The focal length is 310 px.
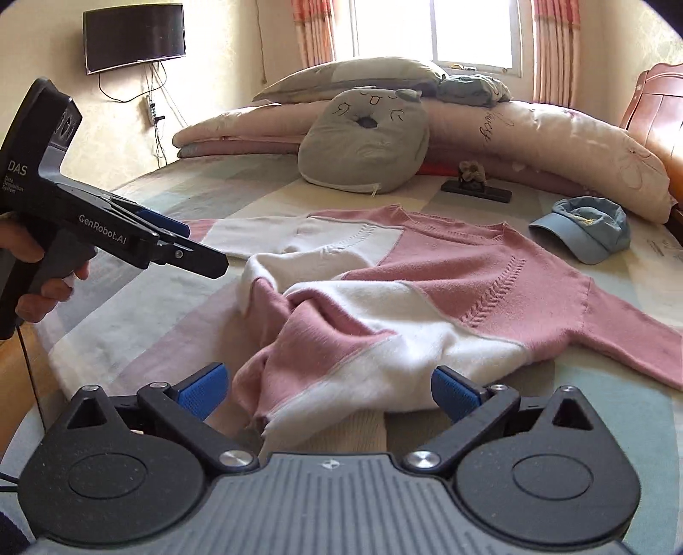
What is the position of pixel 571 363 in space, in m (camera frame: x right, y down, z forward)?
(0.249, 0.071, 0.254)

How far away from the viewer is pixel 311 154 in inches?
28.41

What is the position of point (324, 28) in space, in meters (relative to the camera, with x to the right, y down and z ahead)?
(-0.050, -2.175, 1.940)

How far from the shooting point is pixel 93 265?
52.0cm

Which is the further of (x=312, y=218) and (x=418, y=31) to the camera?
(x=418, y=31)

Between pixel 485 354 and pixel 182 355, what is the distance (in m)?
0.309

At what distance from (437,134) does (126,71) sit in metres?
1.868

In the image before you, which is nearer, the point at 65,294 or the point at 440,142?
the point at 65,294

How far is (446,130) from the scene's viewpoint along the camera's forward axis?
27.49 inches

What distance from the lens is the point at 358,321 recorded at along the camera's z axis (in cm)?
25.8

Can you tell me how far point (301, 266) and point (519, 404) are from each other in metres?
0.317

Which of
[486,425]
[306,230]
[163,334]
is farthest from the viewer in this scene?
[306,230]

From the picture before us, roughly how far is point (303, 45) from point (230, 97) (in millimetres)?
801

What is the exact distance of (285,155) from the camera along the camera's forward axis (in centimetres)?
102.3

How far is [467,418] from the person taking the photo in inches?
2.86

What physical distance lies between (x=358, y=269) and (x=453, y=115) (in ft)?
1.908

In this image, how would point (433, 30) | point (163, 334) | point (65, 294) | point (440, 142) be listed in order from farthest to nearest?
point (433, 30) → point (440, 142) → point (163, 334) → point (65, 294)

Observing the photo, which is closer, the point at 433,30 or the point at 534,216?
the point at 534,216

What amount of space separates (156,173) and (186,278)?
3.224ft

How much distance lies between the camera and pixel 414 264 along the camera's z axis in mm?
385

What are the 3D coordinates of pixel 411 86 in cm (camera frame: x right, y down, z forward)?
(23.1, -58.7, 74.5)

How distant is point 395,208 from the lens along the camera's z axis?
1.765ft

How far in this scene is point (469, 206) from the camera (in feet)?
1.892
